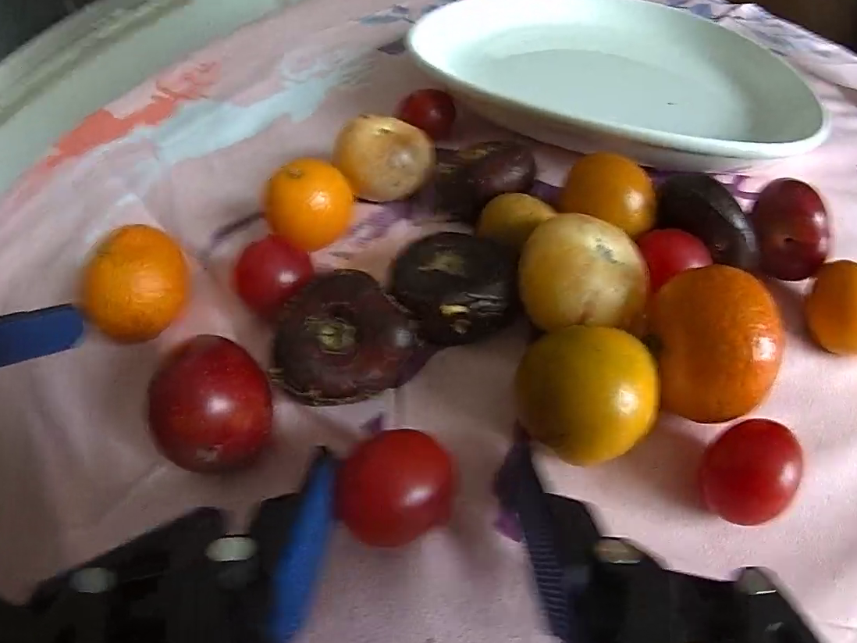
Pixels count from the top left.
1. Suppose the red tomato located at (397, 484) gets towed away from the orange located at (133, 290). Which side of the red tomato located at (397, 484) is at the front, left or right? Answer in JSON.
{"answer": "right"}
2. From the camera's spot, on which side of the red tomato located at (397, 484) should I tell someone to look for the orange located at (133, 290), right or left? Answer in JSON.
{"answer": "left"}
